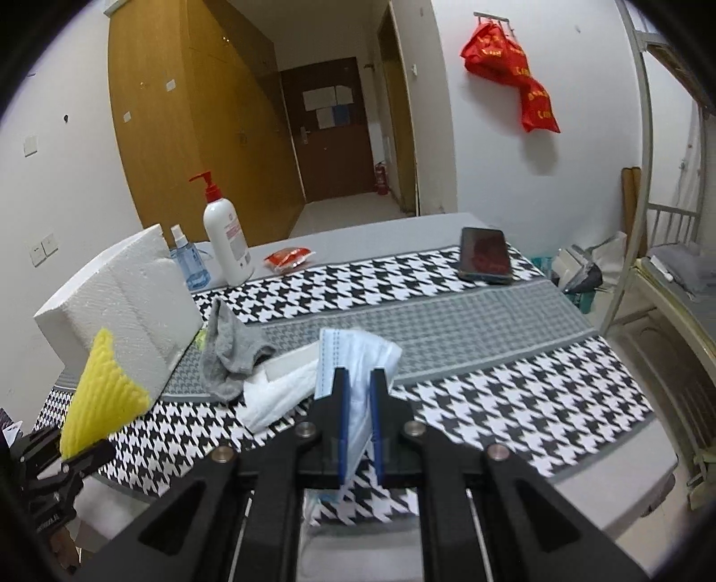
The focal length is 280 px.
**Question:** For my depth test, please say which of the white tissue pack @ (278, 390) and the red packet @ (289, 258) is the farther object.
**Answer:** the red packet

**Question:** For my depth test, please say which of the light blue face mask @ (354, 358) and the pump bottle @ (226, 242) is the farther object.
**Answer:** the pump bottle

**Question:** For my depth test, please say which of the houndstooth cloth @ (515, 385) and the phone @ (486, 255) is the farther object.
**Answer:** the phone

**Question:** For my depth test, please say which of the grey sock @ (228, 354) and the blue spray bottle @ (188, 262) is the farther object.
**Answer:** the blue spray bottle

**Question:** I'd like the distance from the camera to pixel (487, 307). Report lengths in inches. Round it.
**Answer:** 12 in

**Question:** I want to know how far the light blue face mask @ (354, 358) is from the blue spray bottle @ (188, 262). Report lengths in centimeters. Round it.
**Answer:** 45 cm

